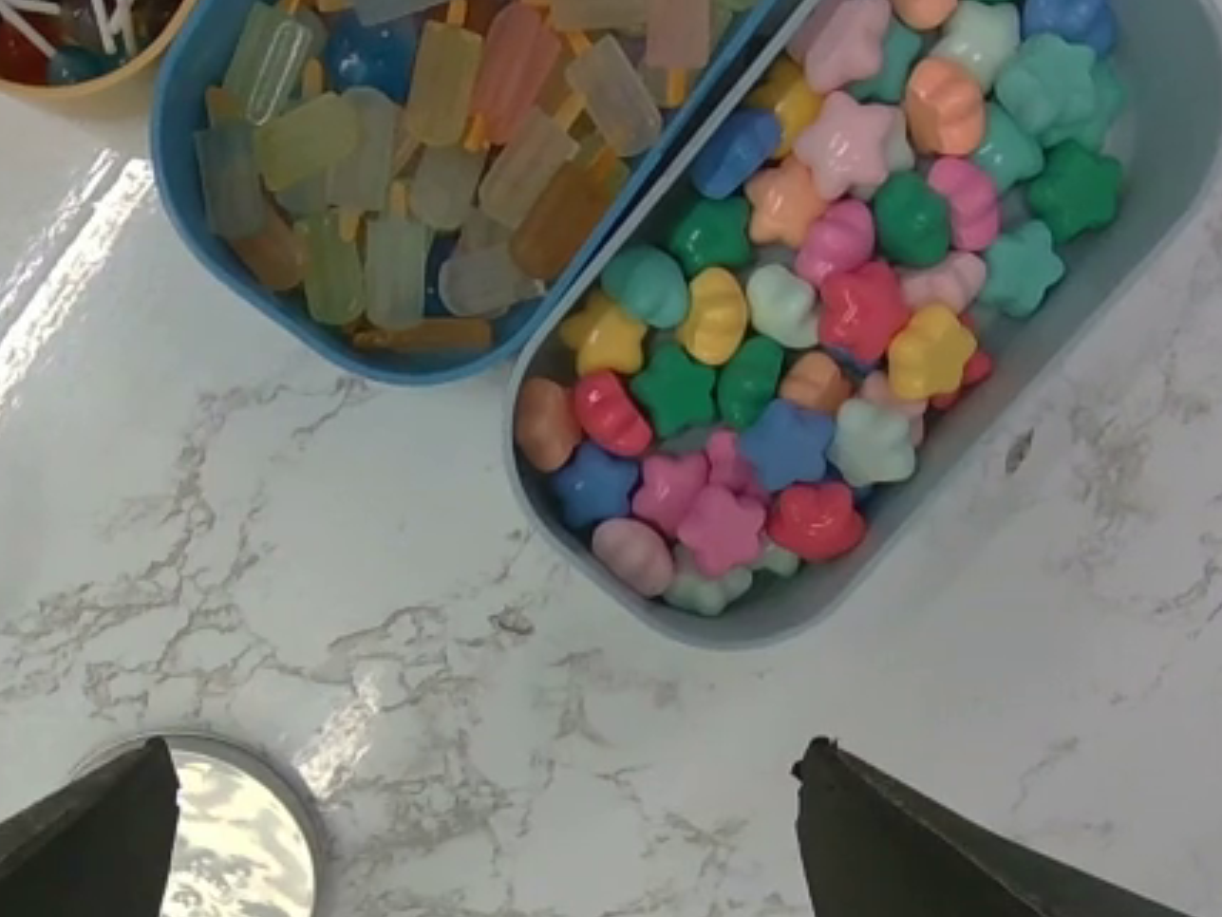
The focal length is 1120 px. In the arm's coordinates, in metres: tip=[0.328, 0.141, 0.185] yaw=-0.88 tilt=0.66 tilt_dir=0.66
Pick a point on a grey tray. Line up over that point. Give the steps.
Grey tray: pixel (1186, 143)
Where the gripper would land: (468, 578)
Error right in the image ≈ 0.172 m
Error up in the image ≈ 0.111 m
Image right, in the arm's axes = (cos(yaw), sin(yaw)) = (cos(-0.88), sin(-0.88)) = (0.637, -0.771)
Image up, in the arm's axes = (-sin(yaw), cos(yaw)) = (0.771, 0.637)
Move = error right * image right + error up * image up = 0.172 * (0.637, -0.771) + 0.111 * (0.771, 0.637) = (0.195, -0.062) m
Target = tip + move = (0.328, 0.141) + (0.195, -0.062) = (0.523, 0.079) m
Distance to move = sqrt(0.195^2 + (-0.062)^2) = 0.205 m
Already lined up (within 0.02 m)? 0.205 >= 0.02, so no
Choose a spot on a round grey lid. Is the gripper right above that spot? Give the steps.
Round grey lid: pixel (223, 867)
Where the gripper would land: (468, 578)
Error right in the image ≈ -0.073 m
Error up in the image ≈ -0.084 m
Image right, in the arm's axes = (cos(yaw), sin(yaw)) = (cos(-0.88), sin(-0.88)) = (0.637, -0.771)
Image up, in the arm's axes = (-sin(yaw), cos(yaw)) = (0.771, 0.637)
Move = error right * image right + error up * image up = -0.073 * (0.637, -0.771) + (-0.084) * (0.771, 0.637) = (-0.111, 0.003) m
Target = tip + move = (0.328, 0.141) + (-0.111, 0.003) = (0.217, 0.144) m
Distance to move = sqrt((-0.111)^2 + 0.003^2) = 0.111 m
Lined up (within 0.02 m)? 0.111 >= 0.02, so no
